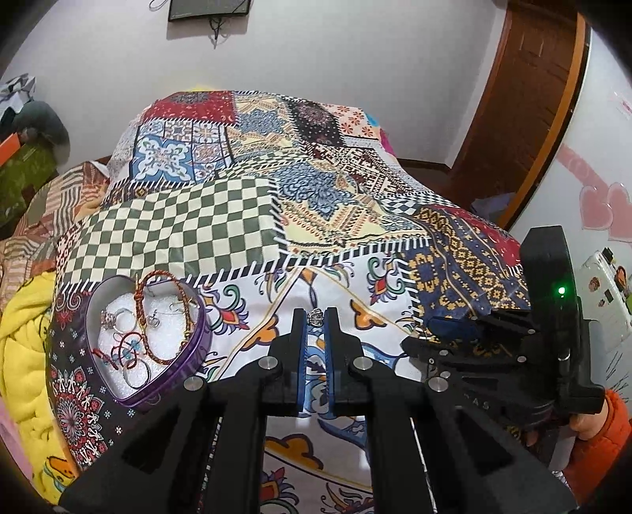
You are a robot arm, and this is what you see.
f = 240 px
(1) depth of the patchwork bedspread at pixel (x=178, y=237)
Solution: Roughly 20.0 cm from the viewpoint.
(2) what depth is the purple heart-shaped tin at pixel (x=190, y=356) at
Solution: Roughly 13.2 cm.
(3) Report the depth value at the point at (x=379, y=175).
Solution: I'd estimate 55.9 cm.
